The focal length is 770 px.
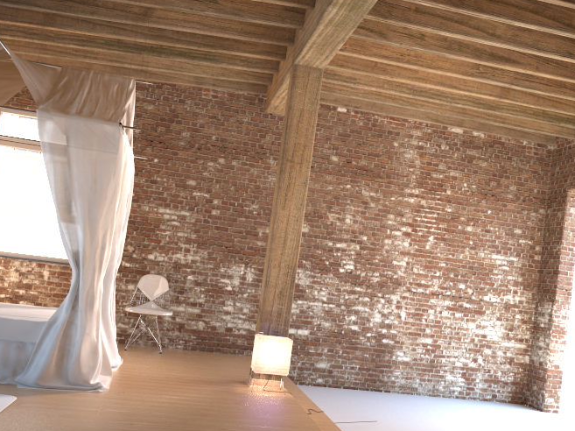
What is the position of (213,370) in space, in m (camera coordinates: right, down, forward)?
(-0.75, 1.62, 8.16)

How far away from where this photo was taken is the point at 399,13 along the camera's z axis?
267 inches

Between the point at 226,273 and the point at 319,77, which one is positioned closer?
the point at 319,77

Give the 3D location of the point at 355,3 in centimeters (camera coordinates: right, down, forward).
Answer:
(50, -156, 575)

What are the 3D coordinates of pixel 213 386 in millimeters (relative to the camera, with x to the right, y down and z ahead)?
(-658, 1547, 7052)

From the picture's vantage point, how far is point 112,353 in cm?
758

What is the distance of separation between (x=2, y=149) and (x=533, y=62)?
6.32 meters

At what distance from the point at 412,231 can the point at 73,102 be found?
17.0 ft

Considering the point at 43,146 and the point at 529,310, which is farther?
the point at 529,310

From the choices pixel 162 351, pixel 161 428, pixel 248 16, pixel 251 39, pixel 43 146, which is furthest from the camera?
pixel 162 351

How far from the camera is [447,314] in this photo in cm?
1037

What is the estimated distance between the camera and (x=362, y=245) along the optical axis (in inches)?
404

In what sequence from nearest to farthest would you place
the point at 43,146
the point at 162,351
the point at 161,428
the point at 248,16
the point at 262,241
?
the point at 161,428
the point at 43,146
the point at 248,16
the point at 162,351
the point at 262,241

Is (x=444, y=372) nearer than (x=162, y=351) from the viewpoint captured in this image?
No

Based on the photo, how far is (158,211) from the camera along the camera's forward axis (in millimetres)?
9920

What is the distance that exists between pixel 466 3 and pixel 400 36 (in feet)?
3.93

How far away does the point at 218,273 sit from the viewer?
9974 millimetres

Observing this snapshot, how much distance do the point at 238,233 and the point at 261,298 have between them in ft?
8.43

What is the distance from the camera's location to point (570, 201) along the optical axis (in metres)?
10.1

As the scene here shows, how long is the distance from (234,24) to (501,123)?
13.3 feet

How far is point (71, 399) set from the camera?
5.72m

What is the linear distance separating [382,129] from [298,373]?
3.44 meters

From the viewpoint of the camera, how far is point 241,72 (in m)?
9.52
